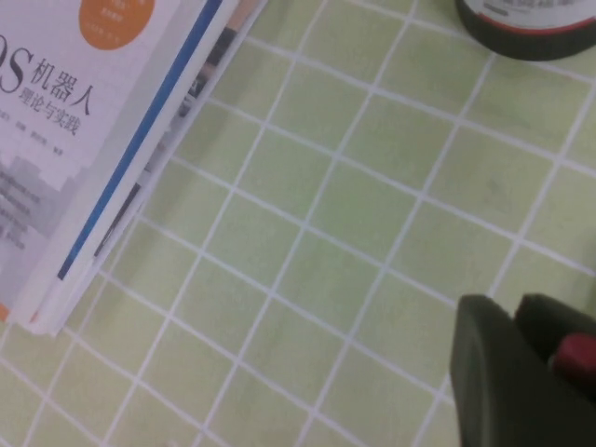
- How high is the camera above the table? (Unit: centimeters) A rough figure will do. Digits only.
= 28
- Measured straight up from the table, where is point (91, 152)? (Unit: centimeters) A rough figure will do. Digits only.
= 3
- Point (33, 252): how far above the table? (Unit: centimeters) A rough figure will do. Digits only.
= 3
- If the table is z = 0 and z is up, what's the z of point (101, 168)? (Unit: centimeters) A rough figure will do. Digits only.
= 3
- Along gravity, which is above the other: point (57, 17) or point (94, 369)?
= point (57, 17)
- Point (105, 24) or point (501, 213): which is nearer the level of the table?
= point (501, 213)
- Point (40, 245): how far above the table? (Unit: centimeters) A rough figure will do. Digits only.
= 3
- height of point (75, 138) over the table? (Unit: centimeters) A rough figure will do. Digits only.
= 3
